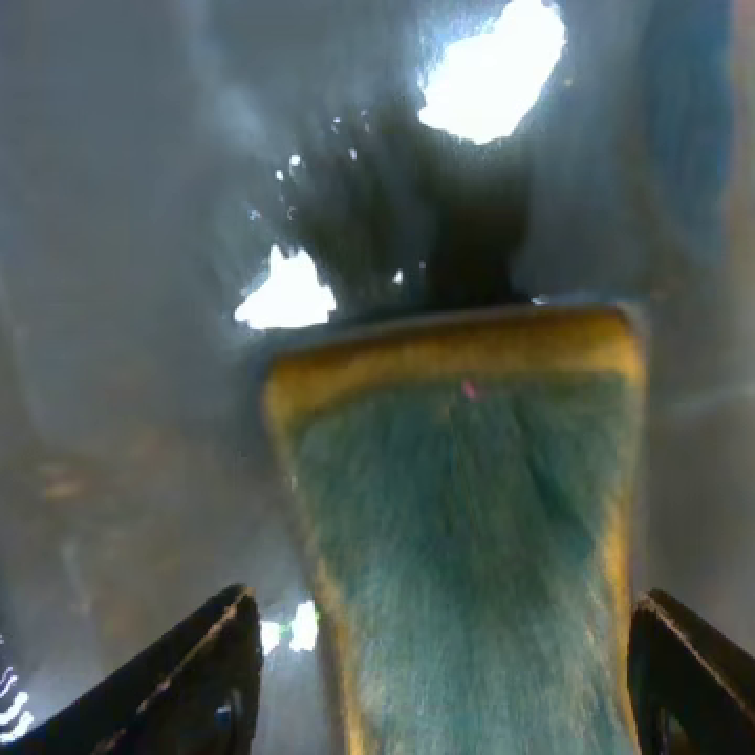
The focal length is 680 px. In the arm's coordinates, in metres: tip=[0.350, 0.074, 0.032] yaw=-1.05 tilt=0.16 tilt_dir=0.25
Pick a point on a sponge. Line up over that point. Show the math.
Sponge: at (460, 523)
Where the gripper would land: (435, 524)
Gap right in the image ≈ 0.004 m
Gap up in the image ≈ 0.000 m
Image right, in the arm's axes = (cos(yaw), sin(yaw)) = (cos(-1.05), sin(-1.05)) = (0.498, -0.867)
Image up, in the arm's axes = (-sin(yaw), cos(yaw)) = (0.867, 0.498)
Move = gap right × image right + gap up × image up = 0.004 × (0.498, -0.867) + 0.000 × (0.867, 0.498) = (0.002, -0.003) m
Target = tip + move = (0.350, 0.074) + (0.002, -0.003) = (0.352, 0.071) m
Length of the move = √(0.002² + (-0.003)²) = 0.004 m
Lined up before the move (within 0.02 m)? 0.004 < 0.02, so yes
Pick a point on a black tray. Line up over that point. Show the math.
Black tray: at (93, 315)
Where the gripper would land: (435, 524)
Gap right in the image ≈ -0.058 m
Gap up in the image ≈ 0.038 m
Image right, in the arm's axes = (cos(yaw), sin(yaw)) = (cos(-1.05), sin(-1.05)) = (0.498, -0.867)
Image up, in the arm's axes = (-sin(yaw), cos(yaw)) = (0.867, 0.498)
Move = gap right × image right + gap up × image up = -0.058 × (0.498, -0.867) + 0.038 × (0.867, 0.498) = (0.004, 0.069) m
Target = tip + move = (0.350, 0.074) + (0.004, 0.069) = (0.354, 0.143) m
Length of the move = √(0.004² + 0.069²) = 0.069 m
Lined up before the move (within 0.02 m)? 0.069 ≥ 0.02, so no
